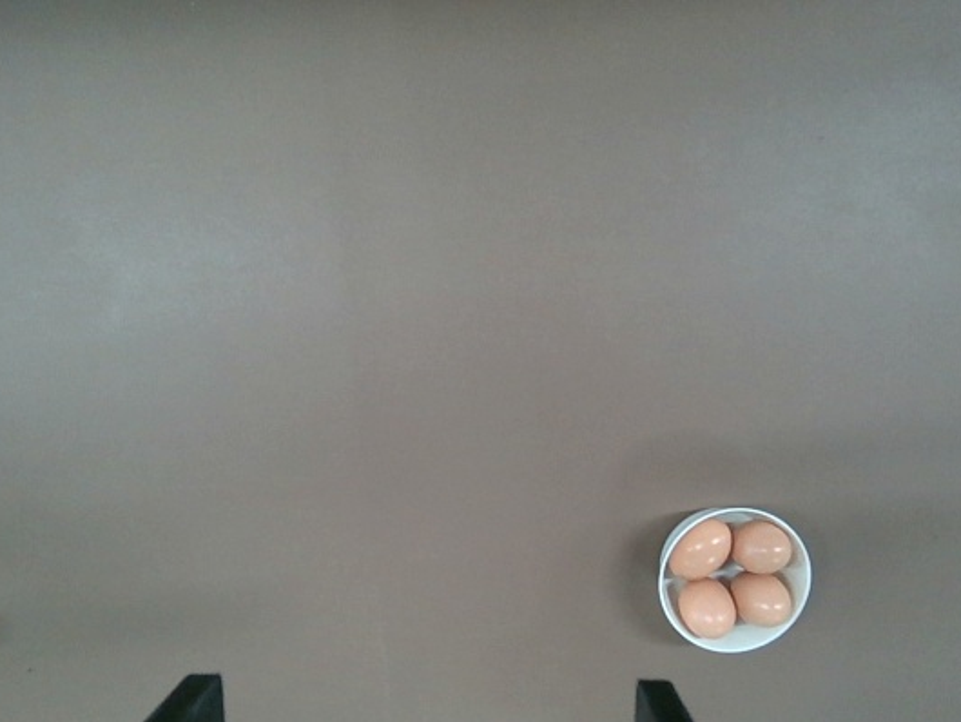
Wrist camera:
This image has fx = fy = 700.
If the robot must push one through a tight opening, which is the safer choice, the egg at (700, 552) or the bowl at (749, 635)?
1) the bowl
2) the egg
2
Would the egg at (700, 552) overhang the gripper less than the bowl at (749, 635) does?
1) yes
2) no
1
